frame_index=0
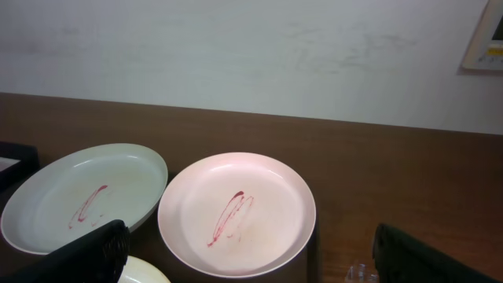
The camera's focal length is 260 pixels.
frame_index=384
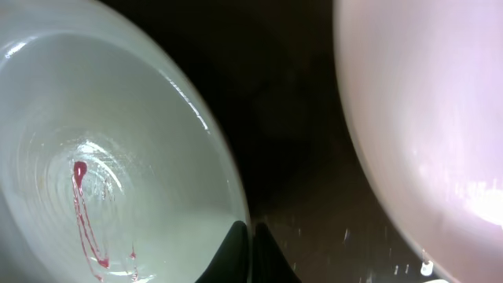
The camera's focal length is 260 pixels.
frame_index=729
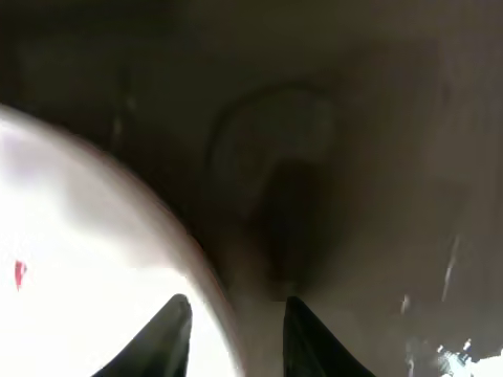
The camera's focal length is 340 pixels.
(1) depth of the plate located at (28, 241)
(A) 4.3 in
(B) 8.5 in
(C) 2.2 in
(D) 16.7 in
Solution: A
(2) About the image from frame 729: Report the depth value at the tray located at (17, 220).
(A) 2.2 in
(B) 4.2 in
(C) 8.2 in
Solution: B
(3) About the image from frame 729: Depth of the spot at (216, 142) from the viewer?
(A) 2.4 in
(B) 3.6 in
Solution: B
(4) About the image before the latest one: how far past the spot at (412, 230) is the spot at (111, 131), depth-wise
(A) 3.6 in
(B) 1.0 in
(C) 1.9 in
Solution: B
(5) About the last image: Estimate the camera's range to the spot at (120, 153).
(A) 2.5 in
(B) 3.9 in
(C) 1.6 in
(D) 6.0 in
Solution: B
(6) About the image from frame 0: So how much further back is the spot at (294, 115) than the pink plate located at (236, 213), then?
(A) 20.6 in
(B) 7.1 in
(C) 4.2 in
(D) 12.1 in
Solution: D
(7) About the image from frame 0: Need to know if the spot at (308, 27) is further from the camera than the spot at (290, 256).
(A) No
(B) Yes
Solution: B
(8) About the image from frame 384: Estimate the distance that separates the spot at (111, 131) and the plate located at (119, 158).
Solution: 0.5 in.
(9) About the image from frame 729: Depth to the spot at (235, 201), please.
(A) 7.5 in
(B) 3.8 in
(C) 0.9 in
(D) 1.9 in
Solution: B
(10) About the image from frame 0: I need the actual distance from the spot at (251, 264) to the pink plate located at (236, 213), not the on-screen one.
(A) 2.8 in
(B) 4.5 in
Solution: A
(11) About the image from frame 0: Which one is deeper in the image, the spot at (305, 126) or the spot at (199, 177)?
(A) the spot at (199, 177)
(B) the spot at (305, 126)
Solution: B
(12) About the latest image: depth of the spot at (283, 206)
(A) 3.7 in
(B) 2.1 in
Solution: A
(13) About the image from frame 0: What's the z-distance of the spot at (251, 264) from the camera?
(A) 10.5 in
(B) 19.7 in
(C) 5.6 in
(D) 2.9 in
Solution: A
